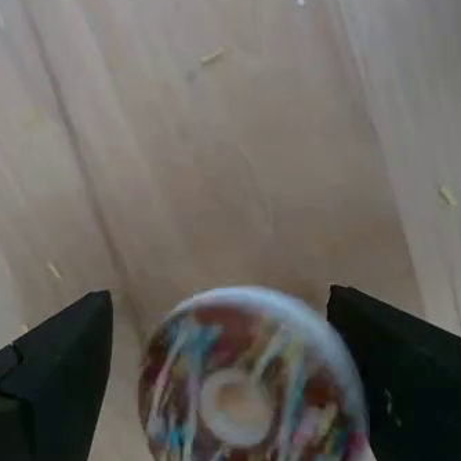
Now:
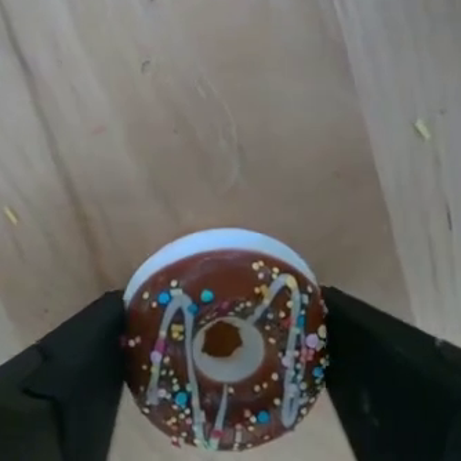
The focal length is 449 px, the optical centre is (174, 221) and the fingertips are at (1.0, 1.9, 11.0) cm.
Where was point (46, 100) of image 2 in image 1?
[91, 164]
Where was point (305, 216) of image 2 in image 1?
[334, 271]
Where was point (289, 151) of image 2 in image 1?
[318, 211]
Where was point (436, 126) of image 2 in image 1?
out of view
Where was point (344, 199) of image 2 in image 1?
[371, 257]
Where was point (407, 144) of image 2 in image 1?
[432, 207]
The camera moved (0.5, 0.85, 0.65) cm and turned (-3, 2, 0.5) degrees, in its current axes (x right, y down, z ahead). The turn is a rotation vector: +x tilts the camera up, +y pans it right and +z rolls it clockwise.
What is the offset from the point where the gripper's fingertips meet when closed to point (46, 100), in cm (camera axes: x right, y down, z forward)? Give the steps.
Match in image 1: (91, 164)
Lens distortion: small
Without the rotation = (91, 164) rotated by (3, -2, -0.5) degrees = (73, 140)
Disparity in y = 140 - 100 = 40 px
Pixels from centre = 140 - 221 = -81 px
Depth = (focal length × move down - pixels from centre × move ahead) / disparity = (449 × 0.85 - (-81) × 0.65) / 40 = (381.65 - (-52.65)) / 40 = 434.3 / 40 = 10.9 cm
Right of the camera = (x - centre x) × depth / focal length = (46 - 174) × 10.9 / 449 = -3.1 cm
Down from the camera = (y - centre y) × depth / focal length = (100 - 221) × 10.9 / 449 = -2.9 cm
Offset = (right, down, depth) - fingertips = (-3.1, -2.9, 10.9) - (1.0, 1.9, 11.0) = (-4.1, -4.8, -0.1) cm
Would the fingertips close on that exact spot? no
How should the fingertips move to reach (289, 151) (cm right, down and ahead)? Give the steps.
Match in image 1: (318, 211)
Lens distortion: small
Without the rotation = (318, 211) rotated by (3, -2, -0.5) degrees = (301, 186)
Disparity in y = 186 - 151 = 35 px
Pixels from centre = 186 - 221 = -35 px
Depth = (focal length × move down - pixels from centre × move ahead) / disparity = (449 × 0.85 - (-35) × 0.65) / 35 = (381.65 - (-22.75)) / 35 = 404.4 / 35 = 11.6 cm
Right of the camera = (x - centre x) × depth / focal length = (289 - 174) × 11.6 / 449 = 3.0 cm
Down from the camera = (y - centre y) × depth / focal length = (151 - 221) × 11.6 / 449 = -1.8 cm
Offset = (right, down, depth) - fingertips = (3.0, -1.8, 11.6) - (1.0, 1.9, 11.0) = (2.0, -3.7, 0.6) cm
Would the fingertips close on that exact spot? no
